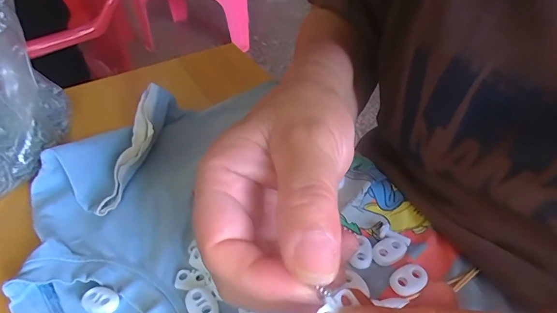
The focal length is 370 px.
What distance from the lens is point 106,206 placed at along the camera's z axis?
257 millimetres

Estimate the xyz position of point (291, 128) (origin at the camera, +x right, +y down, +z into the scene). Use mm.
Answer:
(5, -11, 151)

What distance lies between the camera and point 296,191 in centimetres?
13.3

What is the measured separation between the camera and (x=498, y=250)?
8.15 inches

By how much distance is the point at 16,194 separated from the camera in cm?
28.2

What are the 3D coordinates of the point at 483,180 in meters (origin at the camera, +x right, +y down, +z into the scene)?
(0.108, 0.013, 0.195)

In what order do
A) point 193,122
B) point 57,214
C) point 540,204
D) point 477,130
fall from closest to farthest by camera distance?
point 540,204, point 477,130, point 57,214, point 193,122

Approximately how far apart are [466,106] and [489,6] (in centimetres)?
5.0

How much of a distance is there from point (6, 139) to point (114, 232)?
13.9 cm

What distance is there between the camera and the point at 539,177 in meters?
0.177

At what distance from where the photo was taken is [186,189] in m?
0.276

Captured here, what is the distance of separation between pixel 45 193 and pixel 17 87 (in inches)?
3.19

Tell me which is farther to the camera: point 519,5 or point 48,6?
point 48,6

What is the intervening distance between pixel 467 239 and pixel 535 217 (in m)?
0.055

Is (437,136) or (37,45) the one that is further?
(37,45)

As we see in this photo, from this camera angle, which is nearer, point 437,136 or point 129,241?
point 437,136

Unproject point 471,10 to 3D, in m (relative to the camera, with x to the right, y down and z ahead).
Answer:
(0.097, -0.074, 0.187)

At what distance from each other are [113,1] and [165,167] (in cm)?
46.1

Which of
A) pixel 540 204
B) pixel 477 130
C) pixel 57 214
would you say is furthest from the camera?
pixel 57 214

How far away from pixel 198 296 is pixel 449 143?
0.168 metres

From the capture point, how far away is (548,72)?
170 mm

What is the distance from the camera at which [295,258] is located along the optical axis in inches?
4.88

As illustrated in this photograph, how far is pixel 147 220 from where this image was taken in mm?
255
